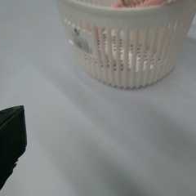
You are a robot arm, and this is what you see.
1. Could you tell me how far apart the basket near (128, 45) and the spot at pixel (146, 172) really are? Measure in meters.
0.12 meters.
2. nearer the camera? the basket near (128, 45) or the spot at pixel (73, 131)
The basket near (128, 45).
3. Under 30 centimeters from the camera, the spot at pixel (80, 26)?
Yes.
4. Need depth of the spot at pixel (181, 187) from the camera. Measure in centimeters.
15 centimeters.
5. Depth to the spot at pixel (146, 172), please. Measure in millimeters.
161 millimeters.
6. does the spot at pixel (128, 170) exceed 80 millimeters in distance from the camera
Yes.
